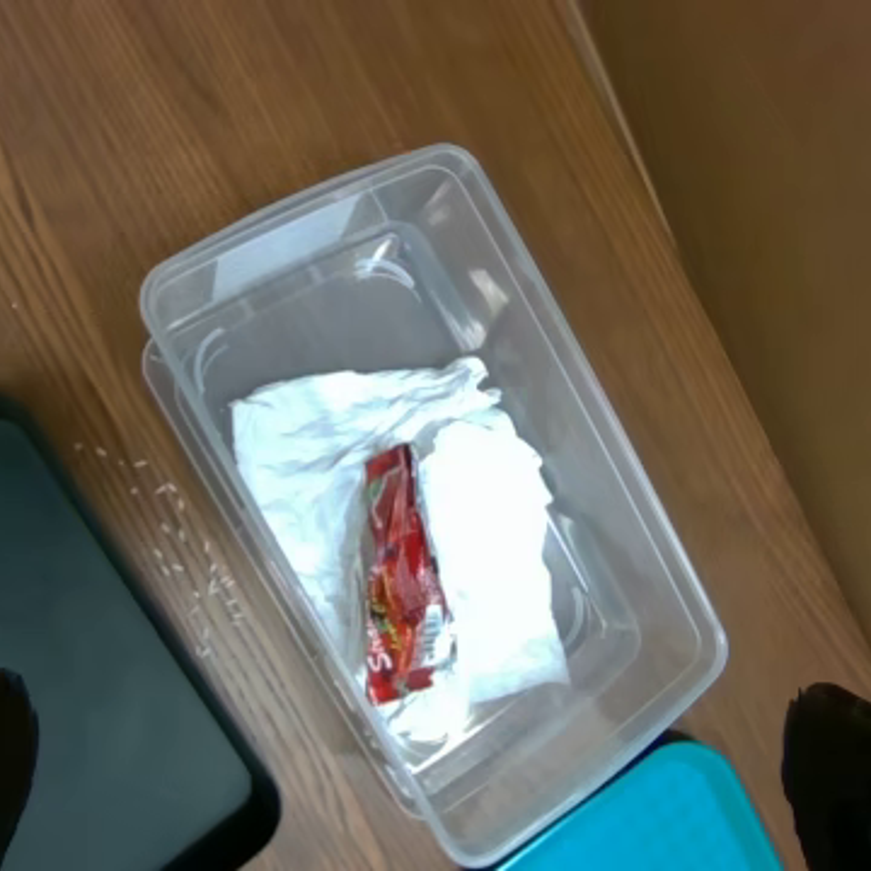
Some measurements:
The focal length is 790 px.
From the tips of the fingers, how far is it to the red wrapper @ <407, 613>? About 323mm from the red wrapper @ <407, 613>.
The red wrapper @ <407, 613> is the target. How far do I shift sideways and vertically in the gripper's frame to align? Move the gripper 4mm to the left and 192mm down.
